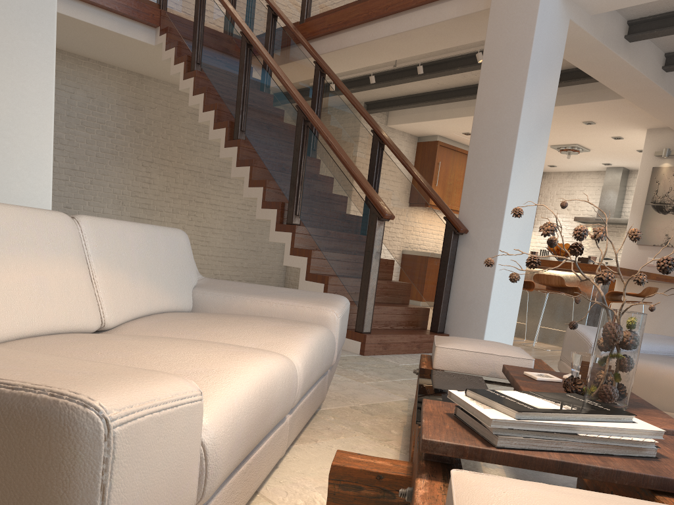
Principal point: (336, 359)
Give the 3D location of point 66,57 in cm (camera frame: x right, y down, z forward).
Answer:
(-349, -390, 741)

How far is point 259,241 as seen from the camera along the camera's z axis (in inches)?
390

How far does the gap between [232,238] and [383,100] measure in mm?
3208

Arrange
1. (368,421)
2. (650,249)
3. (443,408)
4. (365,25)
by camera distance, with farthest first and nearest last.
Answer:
(650,249) > (365,25) > (368,421) > (443,408)

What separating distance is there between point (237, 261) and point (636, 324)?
8.65 m

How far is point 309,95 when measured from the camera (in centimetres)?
613

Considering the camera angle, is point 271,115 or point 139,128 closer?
point 271,115

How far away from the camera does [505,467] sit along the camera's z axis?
220 centimetres

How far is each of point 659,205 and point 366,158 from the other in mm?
4375

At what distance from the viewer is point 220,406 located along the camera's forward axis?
1.16m

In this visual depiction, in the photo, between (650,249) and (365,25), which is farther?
(650,249)

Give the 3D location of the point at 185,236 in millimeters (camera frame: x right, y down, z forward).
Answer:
(-707, -576, 2687)

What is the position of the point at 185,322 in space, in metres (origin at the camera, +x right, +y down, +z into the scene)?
(-0.55, -0.13, 2.07)

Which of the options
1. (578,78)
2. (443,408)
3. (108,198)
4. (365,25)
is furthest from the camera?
(108,198)

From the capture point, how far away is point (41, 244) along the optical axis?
5.42ft

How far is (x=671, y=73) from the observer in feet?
19.3

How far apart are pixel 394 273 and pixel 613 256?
4.17 metres

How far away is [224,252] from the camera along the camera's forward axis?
9494 mm

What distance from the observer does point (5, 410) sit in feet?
2.29

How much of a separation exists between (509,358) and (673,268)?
3.03 feet

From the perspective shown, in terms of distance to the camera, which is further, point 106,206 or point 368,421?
point 106,206

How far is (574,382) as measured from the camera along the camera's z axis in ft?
5.68

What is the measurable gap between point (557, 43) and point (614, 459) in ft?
14.4
